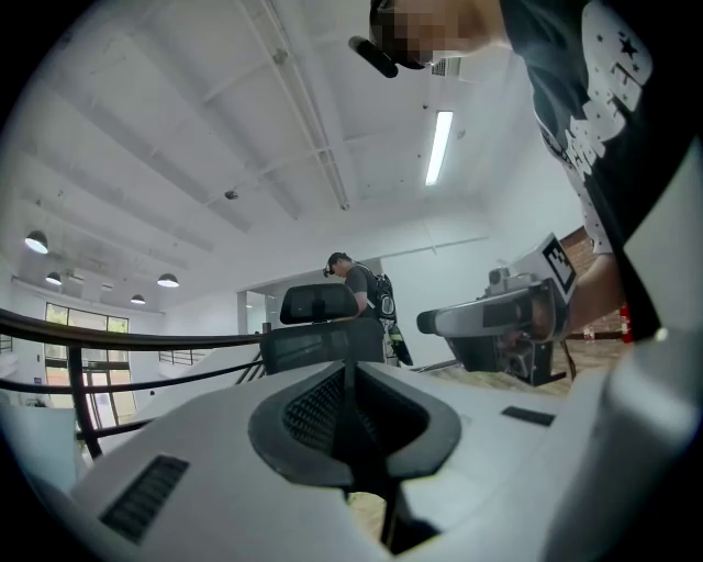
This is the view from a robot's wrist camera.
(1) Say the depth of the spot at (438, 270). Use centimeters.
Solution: Around 282.8 centimeters
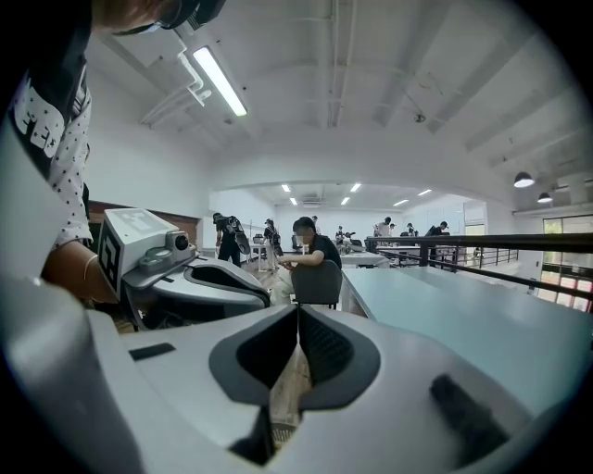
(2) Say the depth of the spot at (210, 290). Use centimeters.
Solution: Around 10.8 centimeters
